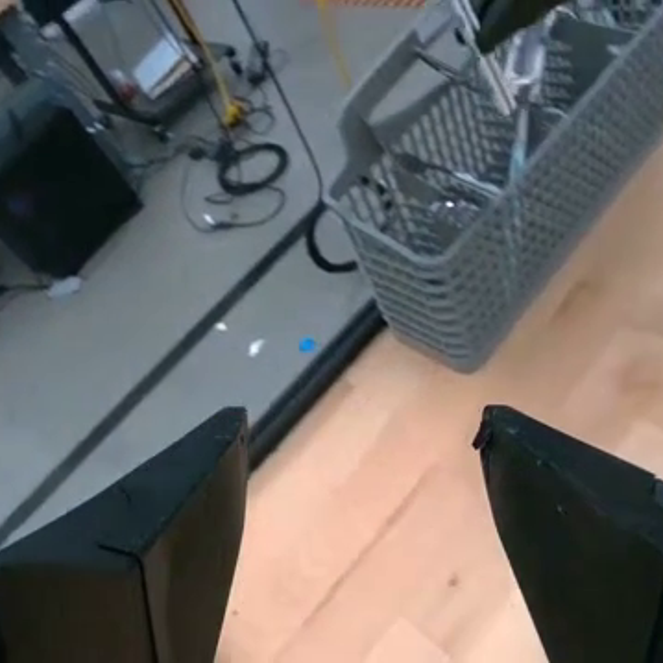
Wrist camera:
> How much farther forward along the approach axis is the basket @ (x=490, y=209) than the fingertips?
28.2 centimetres
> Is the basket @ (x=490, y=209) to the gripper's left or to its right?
Right
